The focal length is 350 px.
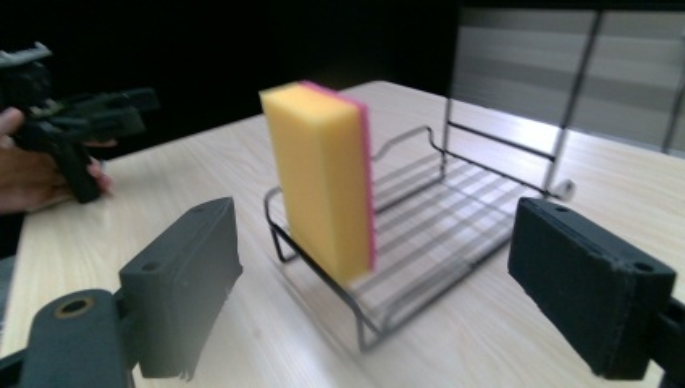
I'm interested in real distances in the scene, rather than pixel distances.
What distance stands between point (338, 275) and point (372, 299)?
54 mm

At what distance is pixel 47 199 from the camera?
399 millimetres

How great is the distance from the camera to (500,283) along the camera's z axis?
25.3 cm

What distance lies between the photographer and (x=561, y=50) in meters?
1.23

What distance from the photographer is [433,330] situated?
0.23 meters

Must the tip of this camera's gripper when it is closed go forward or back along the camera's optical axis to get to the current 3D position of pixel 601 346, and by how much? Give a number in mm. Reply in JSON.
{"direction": "back", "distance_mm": 44}

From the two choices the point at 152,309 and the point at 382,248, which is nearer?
the point at 152,309

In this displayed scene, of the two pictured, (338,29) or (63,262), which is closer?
(63,262)

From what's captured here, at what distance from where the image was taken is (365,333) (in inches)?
8.94

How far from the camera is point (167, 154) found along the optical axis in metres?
0.50

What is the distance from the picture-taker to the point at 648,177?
34.6cm

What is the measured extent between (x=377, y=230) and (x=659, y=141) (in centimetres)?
128.9

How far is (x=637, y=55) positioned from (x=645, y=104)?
0.15m

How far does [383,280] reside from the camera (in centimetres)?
26.6

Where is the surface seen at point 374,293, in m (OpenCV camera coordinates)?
(0.023, 0.073, 0.255)

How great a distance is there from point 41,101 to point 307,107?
34.2cm

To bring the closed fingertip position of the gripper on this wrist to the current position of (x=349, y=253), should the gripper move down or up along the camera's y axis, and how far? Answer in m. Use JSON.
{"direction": "down", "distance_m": 0.028}

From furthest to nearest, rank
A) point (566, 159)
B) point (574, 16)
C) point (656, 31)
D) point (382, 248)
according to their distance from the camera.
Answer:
point (574, 16) → point (656, 31) → point (566, 159) → point (382, 248)

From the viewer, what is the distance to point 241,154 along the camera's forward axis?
1.560 ft

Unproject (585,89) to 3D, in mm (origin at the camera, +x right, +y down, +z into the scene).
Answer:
(857, -365, 1225)

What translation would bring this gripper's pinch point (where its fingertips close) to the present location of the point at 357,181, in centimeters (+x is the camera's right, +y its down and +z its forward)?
(0.0, -1.3, 7.2)

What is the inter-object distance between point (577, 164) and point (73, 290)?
0.50m

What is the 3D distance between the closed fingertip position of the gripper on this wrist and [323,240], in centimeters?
9.7

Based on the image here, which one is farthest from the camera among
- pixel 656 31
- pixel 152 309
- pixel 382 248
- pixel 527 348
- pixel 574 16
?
pixel 574 16

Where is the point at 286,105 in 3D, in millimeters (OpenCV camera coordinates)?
(-29, -46, 185)

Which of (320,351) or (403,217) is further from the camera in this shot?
(403,217)
